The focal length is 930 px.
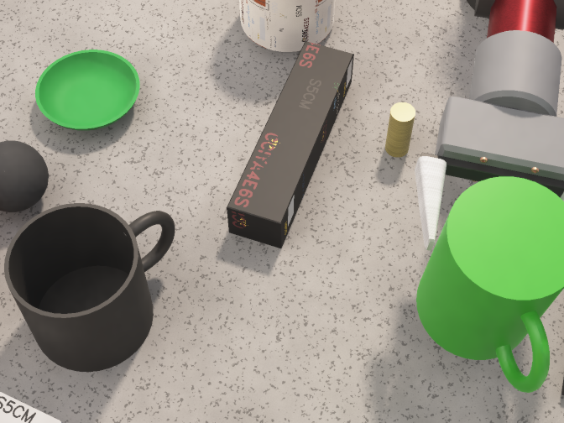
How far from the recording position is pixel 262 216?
709 millimetres

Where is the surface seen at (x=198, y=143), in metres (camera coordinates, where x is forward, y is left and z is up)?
(0.795, 0.071, 0.058)

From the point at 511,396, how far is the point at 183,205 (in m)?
0.297

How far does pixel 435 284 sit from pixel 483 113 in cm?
12.6

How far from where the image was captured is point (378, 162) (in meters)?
0.784

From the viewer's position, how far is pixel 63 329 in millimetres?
623

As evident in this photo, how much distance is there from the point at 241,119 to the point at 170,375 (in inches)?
9.52

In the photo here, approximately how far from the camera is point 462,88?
82.8 centimetres

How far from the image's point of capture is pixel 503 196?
1.810 ft

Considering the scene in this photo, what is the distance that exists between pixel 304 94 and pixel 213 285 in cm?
17.9

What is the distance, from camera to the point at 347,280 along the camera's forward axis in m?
0.722

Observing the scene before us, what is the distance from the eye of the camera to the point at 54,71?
81.9cm

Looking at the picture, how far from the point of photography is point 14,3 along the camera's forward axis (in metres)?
0.886

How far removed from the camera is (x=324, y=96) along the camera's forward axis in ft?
2.539

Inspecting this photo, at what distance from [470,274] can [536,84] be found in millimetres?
164

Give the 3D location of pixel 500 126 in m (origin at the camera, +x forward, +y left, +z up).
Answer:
(0.618, -0.146, 0.057)

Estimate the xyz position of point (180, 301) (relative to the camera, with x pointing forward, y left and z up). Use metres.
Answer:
(0.713, 0.077, -0.069)
